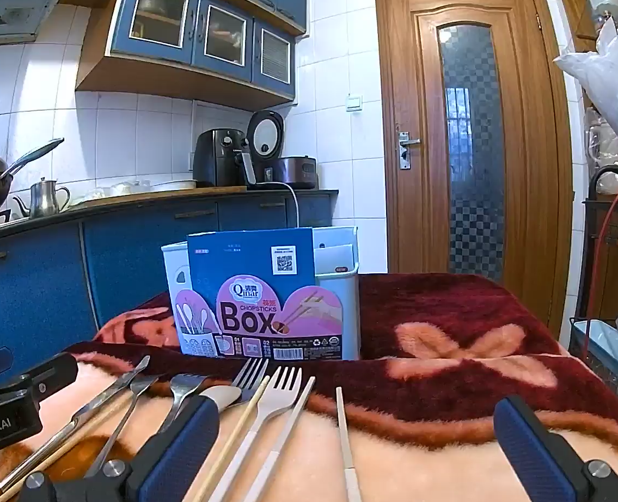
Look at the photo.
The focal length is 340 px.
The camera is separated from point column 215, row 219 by 40.9 inches.
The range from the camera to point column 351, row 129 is 62.6 inches.
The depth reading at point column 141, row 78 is 42.4 inches.
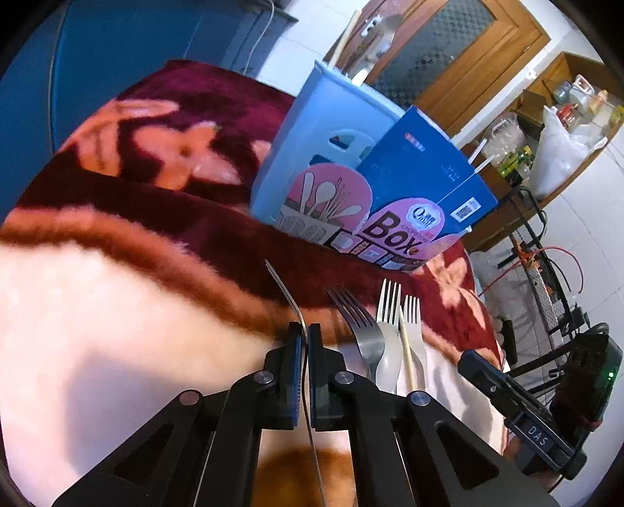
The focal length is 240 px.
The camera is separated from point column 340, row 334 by 5.8 inches.
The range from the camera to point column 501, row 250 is 24.0 inches.
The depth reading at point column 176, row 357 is 3.7 inches.
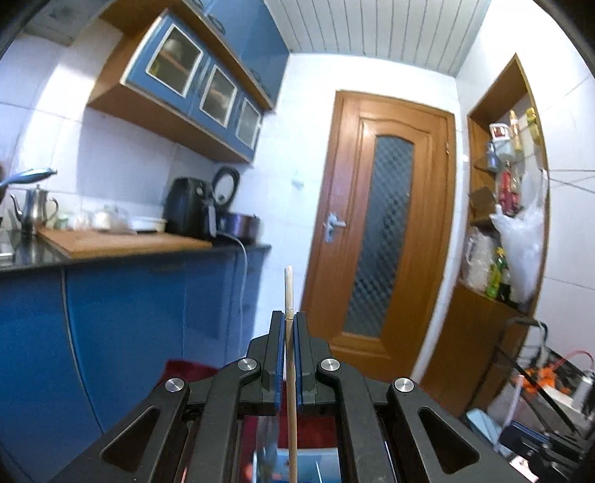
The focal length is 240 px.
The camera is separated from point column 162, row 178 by 44.0 inches.
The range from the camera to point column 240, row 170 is 61.3 inches.
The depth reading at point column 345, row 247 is 54.6 inches.
